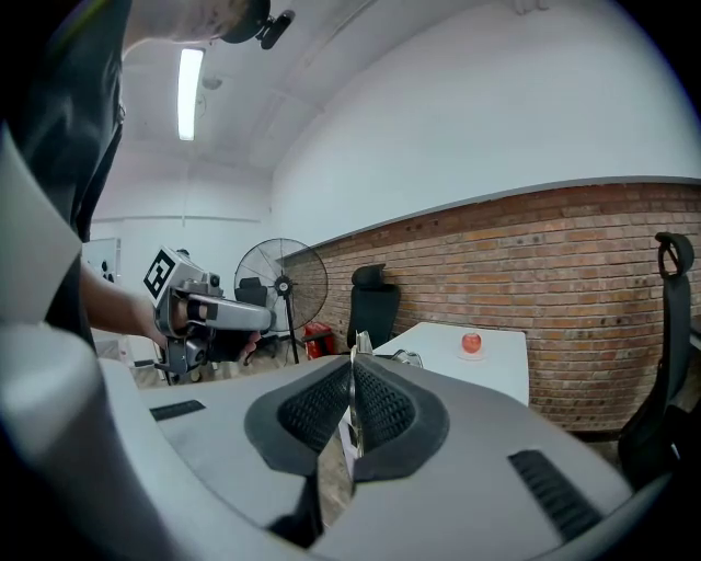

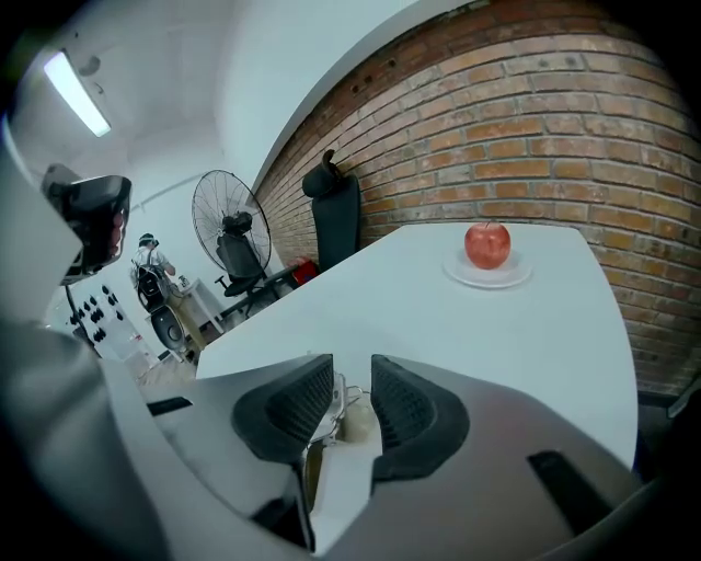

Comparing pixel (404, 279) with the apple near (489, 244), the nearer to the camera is the apple near (489, 244).
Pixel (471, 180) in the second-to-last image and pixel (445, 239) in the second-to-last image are 0.37 m apart.
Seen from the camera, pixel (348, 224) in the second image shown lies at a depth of 0.70 m.
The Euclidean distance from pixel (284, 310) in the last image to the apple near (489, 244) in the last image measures 0.42 m.
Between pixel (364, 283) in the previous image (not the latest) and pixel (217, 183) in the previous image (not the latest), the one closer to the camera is pixel (364, 283) in the previous image (not the latest).
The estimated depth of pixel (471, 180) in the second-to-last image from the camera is 0.64 m.
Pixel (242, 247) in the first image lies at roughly 2.62 m from the camera.
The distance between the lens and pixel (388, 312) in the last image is 0.25 m.
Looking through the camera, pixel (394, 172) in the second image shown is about 0.60 m away.
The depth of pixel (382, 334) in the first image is 1.04 m.
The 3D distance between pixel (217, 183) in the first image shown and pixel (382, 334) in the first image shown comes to 3.52 m.
